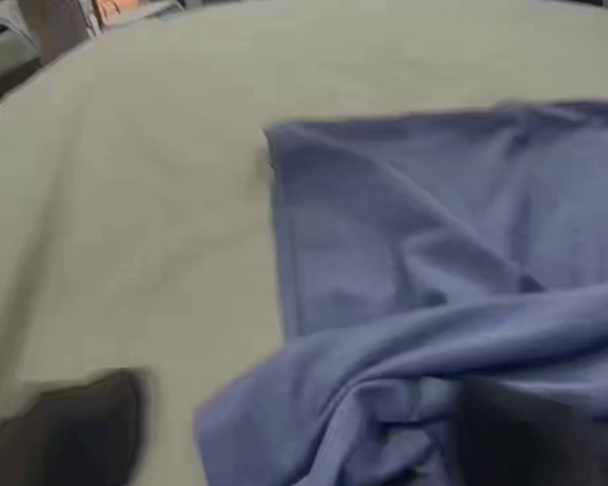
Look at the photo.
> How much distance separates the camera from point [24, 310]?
Approximately 19.8 centimetres.
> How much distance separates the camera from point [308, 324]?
Approximately 17.3 centimetres.
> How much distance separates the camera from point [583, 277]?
Approximately 16.3 centimetres.
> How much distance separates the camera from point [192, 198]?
Approximately 25.2 centimetres.
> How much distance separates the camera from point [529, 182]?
Approximately 21.0 centimetres.
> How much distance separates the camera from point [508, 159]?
Approximately 22.6 centimetres.
